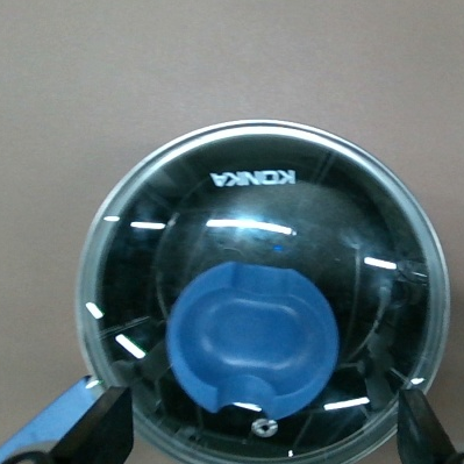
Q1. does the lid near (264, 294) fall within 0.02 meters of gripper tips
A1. no

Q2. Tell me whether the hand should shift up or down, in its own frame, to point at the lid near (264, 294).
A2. up

